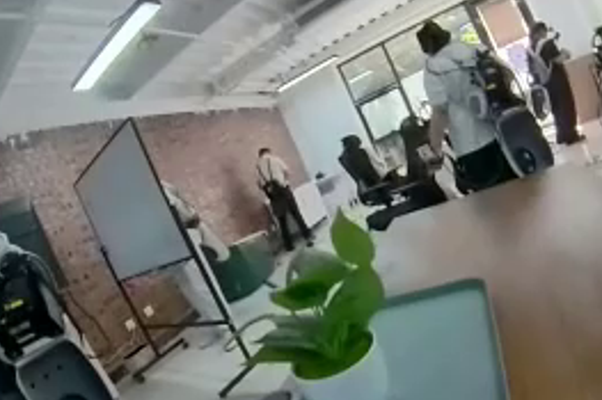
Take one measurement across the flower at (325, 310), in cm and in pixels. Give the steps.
True size ≈ 15.8 cm
Edges: (301, 377), (357, 225)
Size in pixels = √((357 − 301)² + (377 − 225)²) = 162 px
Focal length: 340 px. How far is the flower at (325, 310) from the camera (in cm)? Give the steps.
Distance = focal length × true size / size in pixels = 340 × 15.8 / 162 = 33.2 cm
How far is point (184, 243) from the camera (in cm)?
193.7
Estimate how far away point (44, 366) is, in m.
1.19
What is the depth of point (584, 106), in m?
4.33
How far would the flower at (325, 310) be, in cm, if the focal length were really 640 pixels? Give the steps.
Distance = focal length × true size / size in pixels = 640 × 15.8 / 162 = 62.4 cm
